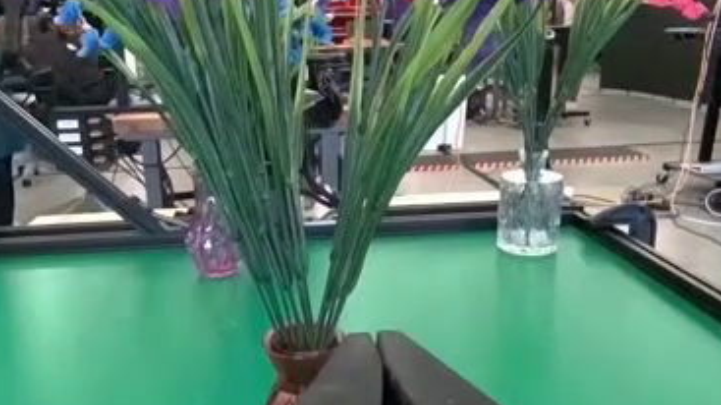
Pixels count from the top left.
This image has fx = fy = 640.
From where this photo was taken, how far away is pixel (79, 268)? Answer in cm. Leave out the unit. 66.8
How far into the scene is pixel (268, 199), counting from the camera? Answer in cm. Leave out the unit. 27.1
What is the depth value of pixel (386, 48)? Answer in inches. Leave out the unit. 9.8
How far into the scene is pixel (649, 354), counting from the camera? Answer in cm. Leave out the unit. 48.5
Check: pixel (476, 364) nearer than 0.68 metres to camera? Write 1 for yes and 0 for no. 1
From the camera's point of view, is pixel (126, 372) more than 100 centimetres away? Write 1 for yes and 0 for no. 0
